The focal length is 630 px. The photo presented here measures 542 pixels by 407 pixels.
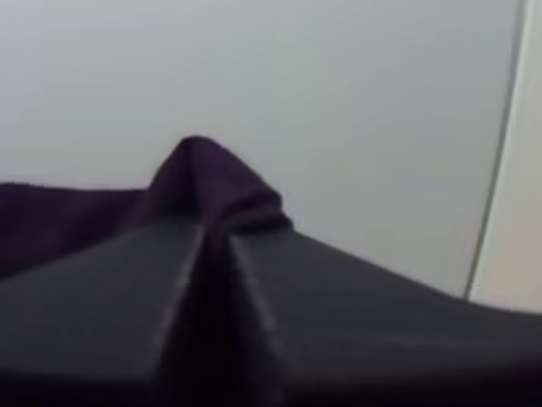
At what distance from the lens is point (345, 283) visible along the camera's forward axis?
0.217ft

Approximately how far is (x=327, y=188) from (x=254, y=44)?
0.639 ft

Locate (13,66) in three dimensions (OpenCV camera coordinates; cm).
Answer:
(-27.0, -13.6, 60.8)

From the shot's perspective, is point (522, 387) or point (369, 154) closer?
point (522, 387)

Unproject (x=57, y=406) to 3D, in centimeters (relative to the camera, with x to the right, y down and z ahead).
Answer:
(-1.4, 1.5, 4.0)

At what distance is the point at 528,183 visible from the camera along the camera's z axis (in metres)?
0.90

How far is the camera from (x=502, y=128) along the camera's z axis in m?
0.88

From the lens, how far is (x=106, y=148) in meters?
0.65

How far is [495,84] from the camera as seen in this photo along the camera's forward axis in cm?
86.9

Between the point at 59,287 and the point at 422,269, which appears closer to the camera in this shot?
the point at 59,287

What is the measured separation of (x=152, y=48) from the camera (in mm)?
668

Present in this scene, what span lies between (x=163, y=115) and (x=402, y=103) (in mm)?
317

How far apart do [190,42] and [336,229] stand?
28.5 cm

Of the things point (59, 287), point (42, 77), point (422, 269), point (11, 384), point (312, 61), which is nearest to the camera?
point (11, 384)

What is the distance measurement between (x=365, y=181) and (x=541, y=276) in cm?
37.0

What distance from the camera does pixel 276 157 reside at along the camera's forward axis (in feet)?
2.41

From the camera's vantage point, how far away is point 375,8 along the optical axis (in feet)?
2.56

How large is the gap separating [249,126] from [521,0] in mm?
501

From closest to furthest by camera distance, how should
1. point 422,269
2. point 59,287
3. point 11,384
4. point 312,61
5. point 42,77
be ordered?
point 11,384
point 59,287
point 42,77
point 312,61
point 422,269

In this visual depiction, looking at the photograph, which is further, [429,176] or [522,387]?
[429,176]

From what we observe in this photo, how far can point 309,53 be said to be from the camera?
74.4 centimetres

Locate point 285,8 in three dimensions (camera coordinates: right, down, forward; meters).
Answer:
(0.019, -0.234, 0.730)

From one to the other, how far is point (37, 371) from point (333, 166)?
73.2 centimetres
